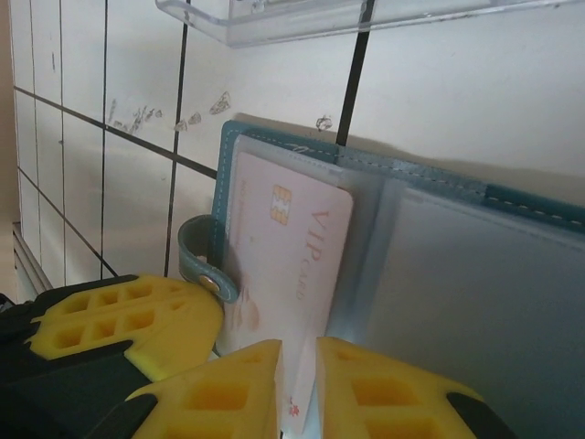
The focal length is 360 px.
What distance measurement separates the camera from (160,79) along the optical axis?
0.18 m

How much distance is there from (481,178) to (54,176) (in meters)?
0.39

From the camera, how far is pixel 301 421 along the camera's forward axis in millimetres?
119

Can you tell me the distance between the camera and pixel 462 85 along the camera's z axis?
0.275ft

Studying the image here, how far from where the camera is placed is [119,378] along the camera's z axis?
0.387 ft

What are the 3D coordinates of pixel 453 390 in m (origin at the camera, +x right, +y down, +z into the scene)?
(0.028, 0.029, 0.063)

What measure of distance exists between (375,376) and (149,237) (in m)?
0.17

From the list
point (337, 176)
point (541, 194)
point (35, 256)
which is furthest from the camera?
point (35, 256)

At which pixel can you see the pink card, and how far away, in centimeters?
(284, 230), 11.5 centimeters

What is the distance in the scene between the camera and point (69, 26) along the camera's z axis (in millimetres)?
273

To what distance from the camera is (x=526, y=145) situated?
0.08 meters

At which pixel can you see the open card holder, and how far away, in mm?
(475, 293), 77 mm

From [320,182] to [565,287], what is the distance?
0.06m

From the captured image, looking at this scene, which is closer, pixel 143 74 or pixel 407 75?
pixel 407 75

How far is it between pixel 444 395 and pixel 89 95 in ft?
0.95

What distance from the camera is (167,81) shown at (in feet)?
0.59

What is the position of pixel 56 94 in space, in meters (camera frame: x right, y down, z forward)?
(-0.209, -0.114, 0.316)

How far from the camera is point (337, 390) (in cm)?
6.4

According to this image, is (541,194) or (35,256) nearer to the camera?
(541,194)
